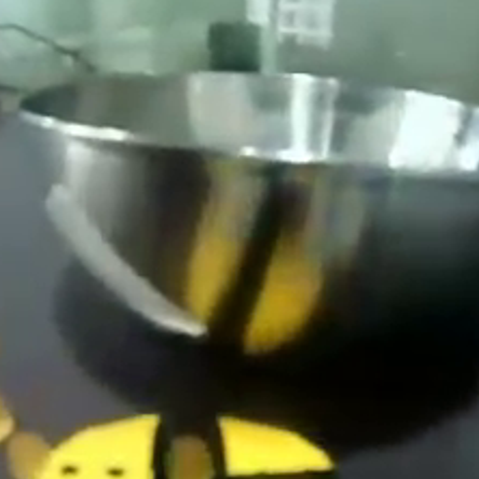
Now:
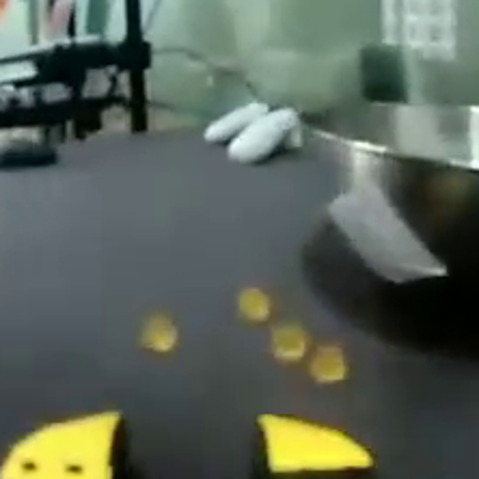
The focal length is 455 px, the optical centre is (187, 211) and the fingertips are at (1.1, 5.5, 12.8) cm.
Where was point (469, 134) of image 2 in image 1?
[292, 112]
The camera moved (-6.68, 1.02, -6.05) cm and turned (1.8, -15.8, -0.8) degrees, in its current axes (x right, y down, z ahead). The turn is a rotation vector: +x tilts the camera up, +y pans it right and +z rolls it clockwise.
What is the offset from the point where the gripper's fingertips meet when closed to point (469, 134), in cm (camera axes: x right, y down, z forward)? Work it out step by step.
Same point in image 1: (292, 112)
Lens distortion: too large to triangulate
Depth by eye ≈ 27.3 cm
Right of the camera ≈ 19.8 cm
Down from the camera ≈ -5.4 cm
Offset = (right, down, depth) - fingertips = (19.8, -5.4, 27.3) - (1.1, 5.5, 12.8) = (18.7, -10.9, 14.5) cm
Between the fingers? no
